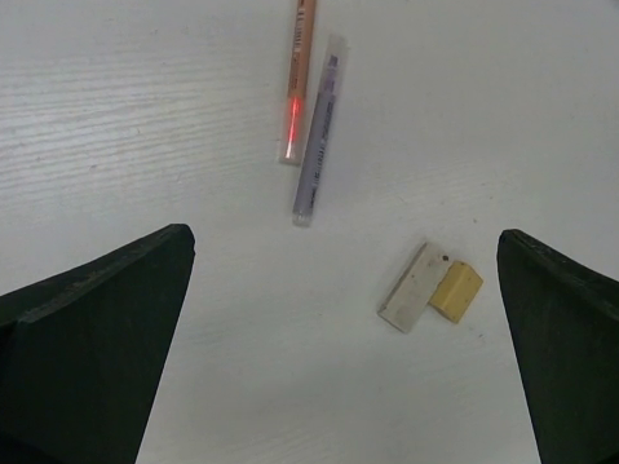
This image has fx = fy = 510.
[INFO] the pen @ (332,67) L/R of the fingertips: Left
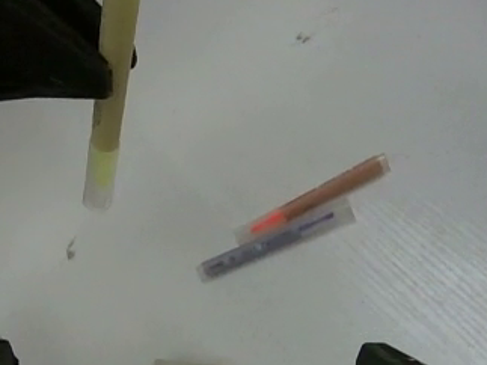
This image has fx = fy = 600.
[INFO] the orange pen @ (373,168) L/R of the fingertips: Right
